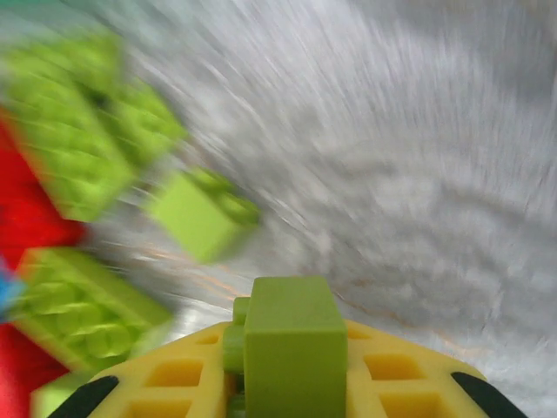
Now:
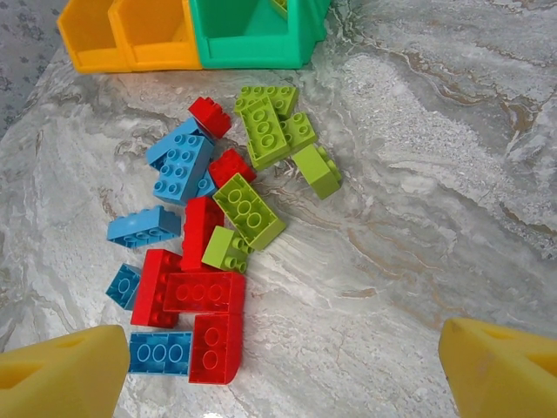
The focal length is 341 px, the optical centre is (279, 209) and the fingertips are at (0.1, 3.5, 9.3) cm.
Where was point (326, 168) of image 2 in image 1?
[224, 220]
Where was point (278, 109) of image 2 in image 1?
[85, 84]
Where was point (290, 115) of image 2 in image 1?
[115, 91]
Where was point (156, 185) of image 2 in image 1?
out of view
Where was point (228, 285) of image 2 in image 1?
out of view
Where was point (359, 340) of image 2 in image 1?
out of view
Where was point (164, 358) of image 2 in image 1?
out of view
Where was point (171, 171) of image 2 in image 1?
out of view
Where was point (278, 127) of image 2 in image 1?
[98, 128]
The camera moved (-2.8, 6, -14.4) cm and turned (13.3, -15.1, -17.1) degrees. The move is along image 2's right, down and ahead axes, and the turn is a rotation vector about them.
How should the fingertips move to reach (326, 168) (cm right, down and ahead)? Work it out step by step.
Match in image 1: (224, 220)
Lens distortion: small
With the camera's turn undone = (224, 220) rotated by (-13.3, 15.1, 17.1) degrees = (300, 296)
Disparity in y = 296 - 168 = 128 px
Pixels from centre = 296 - 209 = 87 px
Depth = (focal length * move down - pixels from centre * move ahead) / disparity = (341 * 6 - 87 * (-14.4)) / 128 = (2046 - (-1252.8)) / 128 = 3298.8 / 128 = 25.8 cm
Right of the camera = (x - centre x) * depth / focal length = (326 - 279) * 25.8 / 341 = 3.6 cm
Down from the camera = (y - centre y) * depth / focal length = (168 - 209) * 25.8 / 341 = -3.1 cm
From the fingertips = (right, down, depth) - fingertips = (3.6, -3.1, 25.8) - (0.1, 3.5, 9.3) = (3.5, -6.6, 16.5) cm
Between the fingers? no
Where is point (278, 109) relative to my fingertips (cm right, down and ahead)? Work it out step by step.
Match in image 1: (85, 84)
Lens distortion: small
With the camera's turn undone = (85, 84) rotated by (-13.3, 15.1, 17.1) degrees = (224, 144)
Disparity in x = 224 - 278 = -54 px
Pixels from centre = 224 - 279 = -55 px
Depth = (focal length * move right - pixels from centre * move ahead) / disparity = (341 * (-2.8) - (-55) * (-14.4)) / (-54) = (-954.8 - 792) / (-54) = -1746.8 / (-54) = 32.3 cm
Right of the camera = (x - centre x) * depth / focal length = (278 - 279) * 32.3 / 341 = -0.1 cm
Down from the camera = (y - centre y) * depth / focal length = (109 - 209) * 32.3 / 341 = -9.5 cm
From the fingertips = (right, down, depth) - fingertips = (-0.1, -9.5, 32.3) - (0.1, 3.5, 9.3) = (-0.2, -13.0, 23.0) cm
Between the fingers? no
